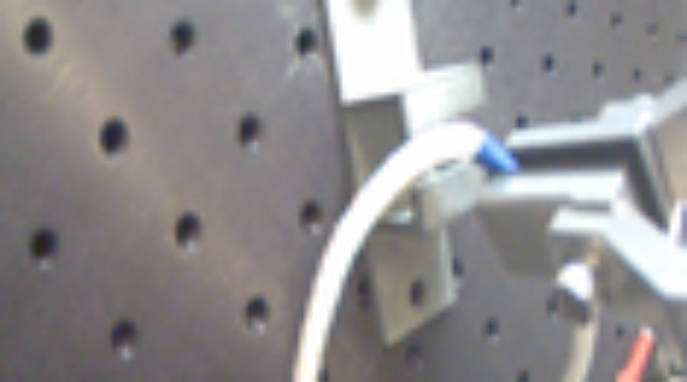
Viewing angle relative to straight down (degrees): 34
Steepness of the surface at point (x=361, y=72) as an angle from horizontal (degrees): 2
